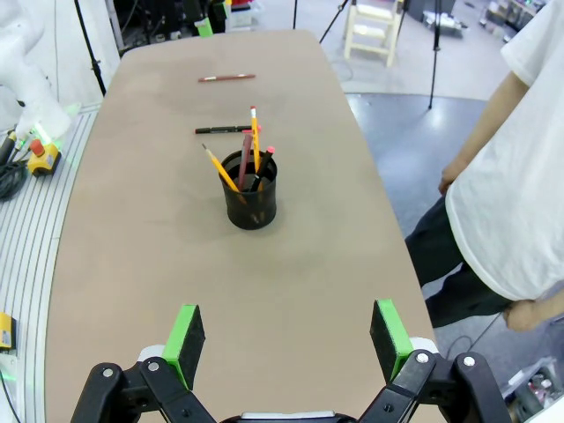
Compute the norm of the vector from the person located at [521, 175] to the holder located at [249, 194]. I'd say 46.8cm.
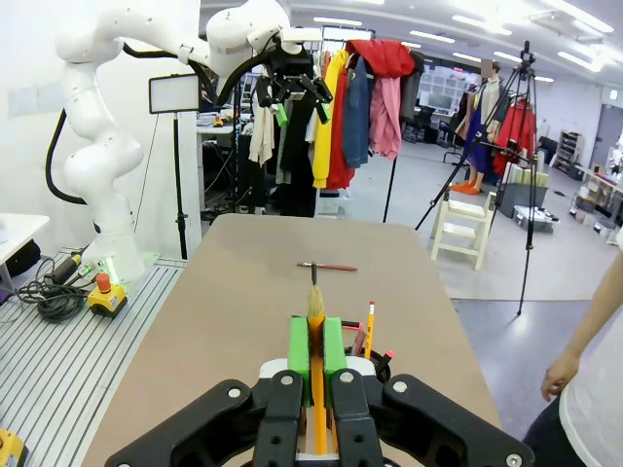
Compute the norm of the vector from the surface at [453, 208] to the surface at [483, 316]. I'd say 88.4cm.
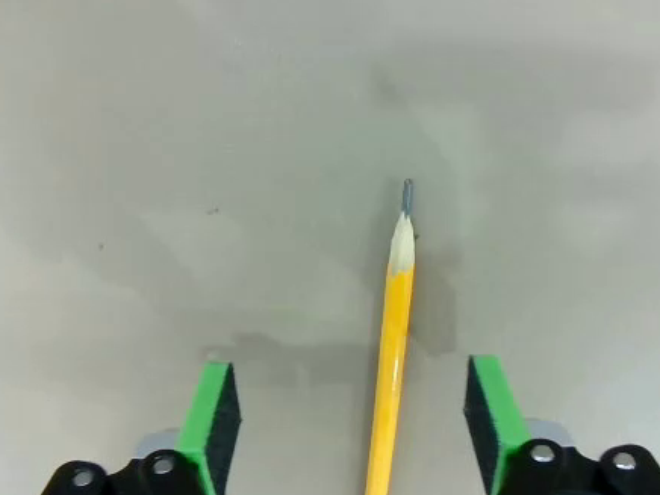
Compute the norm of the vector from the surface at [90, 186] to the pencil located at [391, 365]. I'd say 10.9cm.
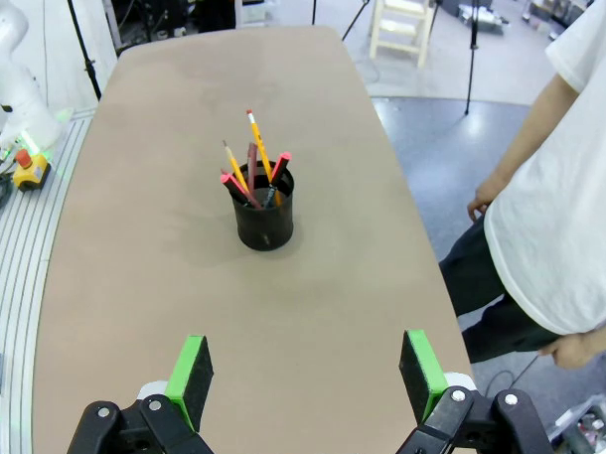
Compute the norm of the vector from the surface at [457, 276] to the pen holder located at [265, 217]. I'd say 56.1cm.
